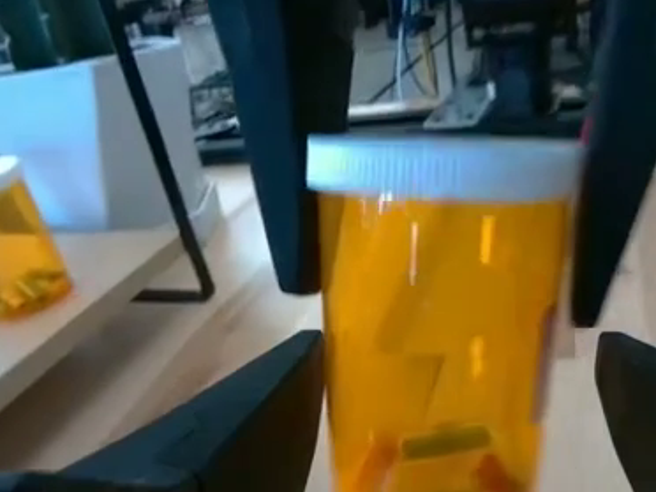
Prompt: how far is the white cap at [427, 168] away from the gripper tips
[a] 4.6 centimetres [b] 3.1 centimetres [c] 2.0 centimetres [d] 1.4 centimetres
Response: [a] 4.6 centimetres

